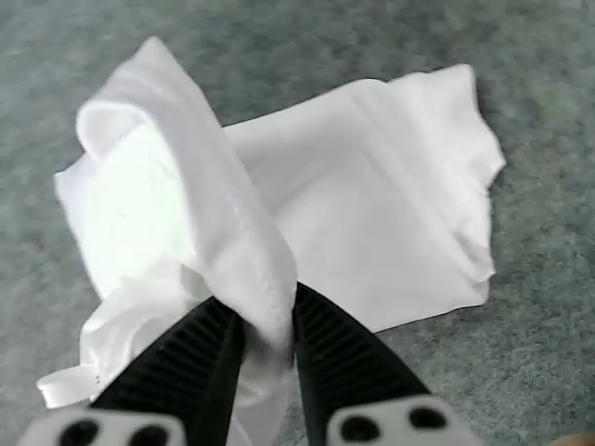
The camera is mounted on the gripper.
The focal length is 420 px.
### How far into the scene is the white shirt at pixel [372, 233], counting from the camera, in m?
Around 0.210 m.

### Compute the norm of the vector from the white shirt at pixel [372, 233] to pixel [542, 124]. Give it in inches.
Around 3.7 in.

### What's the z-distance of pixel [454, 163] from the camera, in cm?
Around 20.3 cm.

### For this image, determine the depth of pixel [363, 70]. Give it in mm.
Around 196 mm.

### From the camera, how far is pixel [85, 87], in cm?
Around 19.8 cm.

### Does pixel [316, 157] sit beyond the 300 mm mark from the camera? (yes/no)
No.

